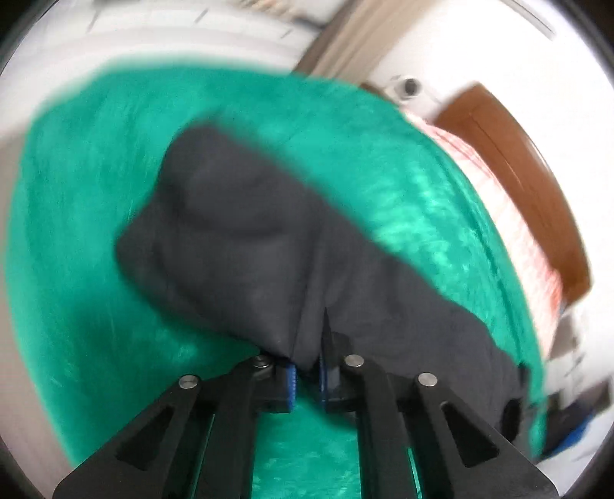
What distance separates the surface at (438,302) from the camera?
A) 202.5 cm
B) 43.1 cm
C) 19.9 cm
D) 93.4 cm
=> C)
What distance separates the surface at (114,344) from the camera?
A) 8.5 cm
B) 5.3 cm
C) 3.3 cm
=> A)
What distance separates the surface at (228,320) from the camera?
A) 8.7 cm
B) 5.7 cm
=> A)
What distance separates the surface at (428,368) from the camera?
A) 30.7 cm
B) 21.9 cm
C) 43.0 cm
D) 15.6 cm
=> D)
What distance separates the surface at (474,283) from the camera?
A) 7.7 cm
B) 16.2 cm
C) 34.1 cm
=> C)
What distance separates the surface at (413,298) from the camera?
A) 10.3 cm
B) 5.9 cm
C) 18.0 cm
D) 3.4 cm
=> C)
